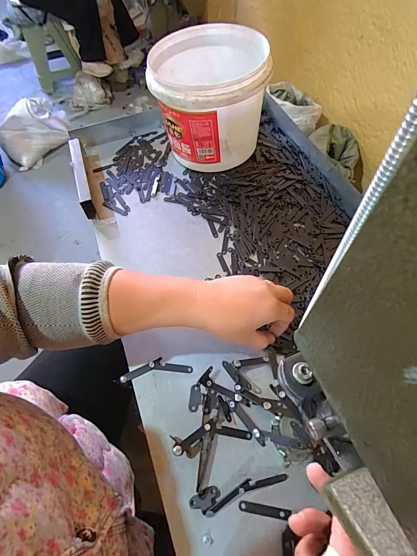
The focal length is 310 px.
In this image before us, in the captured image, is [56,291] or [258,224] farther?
[258,224]

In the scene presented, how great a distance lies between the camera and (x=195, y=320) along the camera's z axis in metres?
0.310

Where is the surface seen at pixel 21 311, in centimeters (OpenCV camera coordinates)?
(-18.1, 3.2, 29.4)

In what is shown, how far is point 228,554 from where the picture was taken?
0.287 meters

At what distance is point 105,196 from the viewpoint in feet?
1.723

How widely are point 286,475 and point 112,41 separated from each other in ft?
8.595

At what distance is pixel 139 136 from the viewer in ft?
1.972

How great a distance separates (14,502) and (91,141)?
57.9cm

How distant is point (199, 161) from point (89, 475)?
46.4cm

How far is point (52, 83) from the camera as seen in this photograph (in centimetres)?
212.6

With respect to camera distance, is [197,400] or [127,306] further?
[197,400]

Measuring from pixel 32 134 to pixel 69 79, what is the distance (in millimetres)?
607

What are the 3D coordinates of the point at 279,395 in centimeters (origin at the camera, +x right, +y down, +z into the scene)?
(7.0, 11.5, 30.5)

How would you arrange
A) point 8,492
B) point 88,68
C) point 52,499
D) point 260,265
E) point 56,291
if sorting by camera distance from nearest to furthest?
1. point 8,492
2. point 52,499
3. point 56,291
4. point 260,265
5. point 88,68

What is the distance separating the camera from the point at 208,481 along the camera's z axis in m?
0.313

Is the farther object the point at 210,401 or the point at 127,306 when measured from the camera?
the point at 210,401

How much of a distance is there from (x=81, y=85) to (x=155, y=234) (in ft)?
6.835

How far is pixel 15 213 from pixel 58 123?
1.930 feet

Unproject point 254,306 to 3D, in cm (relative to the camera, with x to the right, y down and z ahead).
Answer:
(4.6, 2.8, 30.9)

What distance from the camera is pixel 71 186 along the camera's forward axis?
1.614 meters

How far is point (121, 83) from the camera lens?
216.9 cm

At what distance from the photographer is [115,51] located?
2156mm

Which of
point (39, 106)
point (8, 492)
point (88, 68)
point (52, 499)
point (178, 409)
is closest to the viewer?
point (8, 492)
